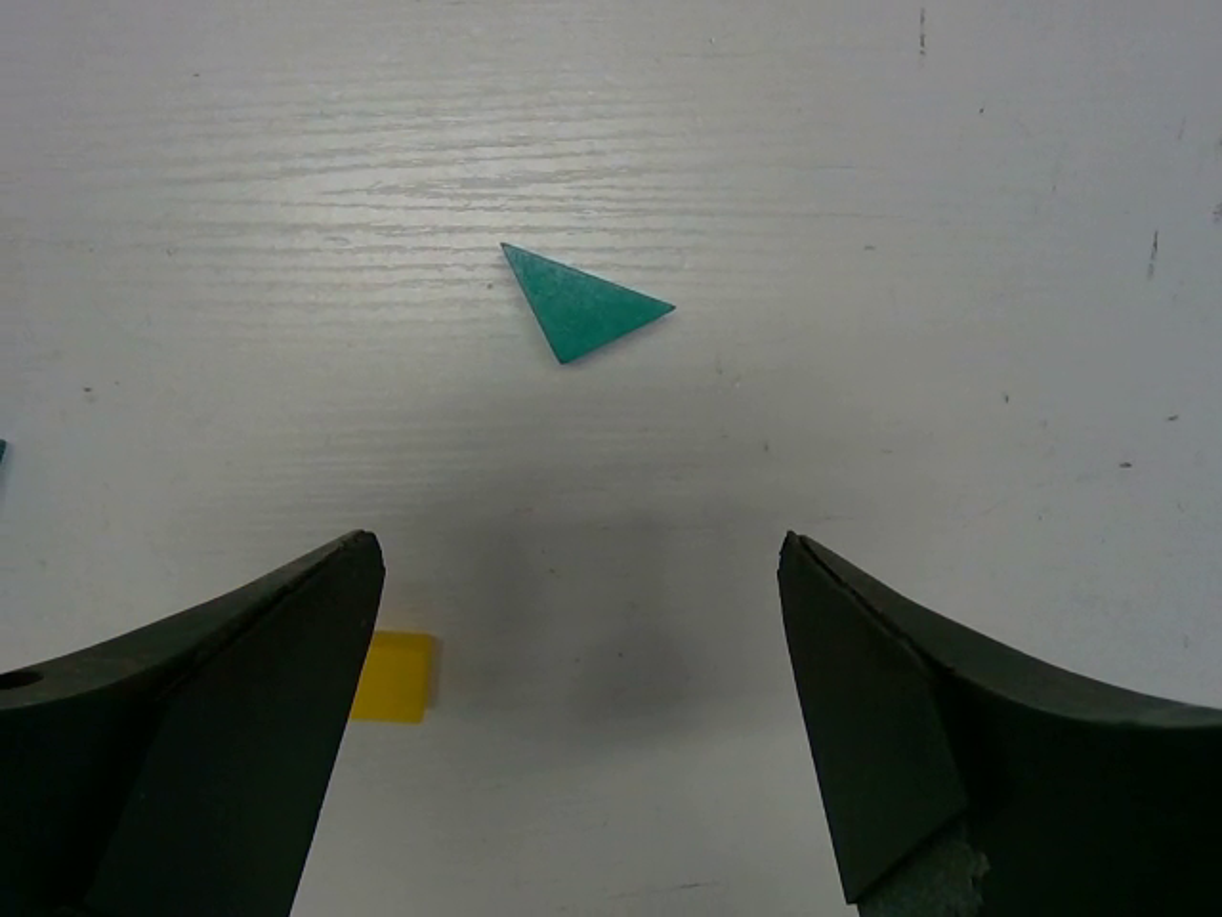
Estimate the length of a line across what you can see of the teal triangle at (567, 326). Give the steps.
True size ≈ 2.4 cm
Opposite edges: (556, 359), (588, 273)
Size in the image = √((588 − 556)² + (359 − 273)²) = 92 px
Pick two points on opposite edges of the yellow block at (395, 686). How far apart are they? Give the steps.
True size ≈ 2.8 cm
Opposite edges: (389, 722), (407, 630)
Size in the image = √((407 − 389)² + (722 − 630)²) = 94 px
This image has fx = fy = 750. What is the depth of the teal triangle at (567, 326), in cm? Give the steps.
Distance = focal length × true size / size in the image = 750 × 2.4 / 92 = 19.6 cm
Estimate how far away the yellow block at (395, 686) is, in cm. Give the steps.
Distance = focal length × true size / size in the image = 750 × 2.8 / 94 = 22.3 cm
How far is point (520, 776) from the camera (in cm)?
24.8
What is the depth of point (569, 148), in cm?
21.2
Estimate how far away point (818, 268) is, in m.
0.226
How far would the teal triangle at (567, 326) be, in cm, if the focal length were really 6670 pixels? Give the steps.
Distance = focal length × true size / size in the image = 6670 × 2.4 / 92 = 174.0 cm
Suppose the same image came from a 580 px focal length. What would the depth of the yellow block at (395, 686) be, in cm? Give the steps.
Distance = focal length × true size / size in the image = 580 × 2.8 / 94 = 17.3 cm
